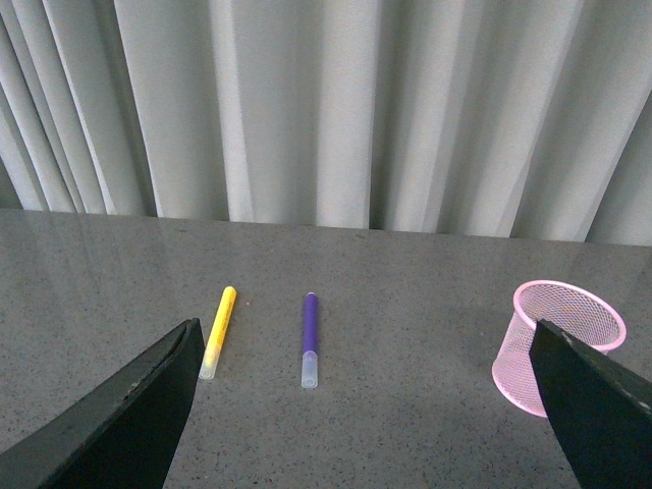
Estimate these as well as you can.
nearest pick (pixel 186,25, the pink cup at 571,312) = the pink cup at 571,312
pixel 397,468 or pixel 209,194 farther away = pixel 209,194
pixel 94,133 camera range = 589 millimetres
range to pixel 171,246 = 602 millimetres
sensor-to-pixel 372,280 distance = 549 millimetres
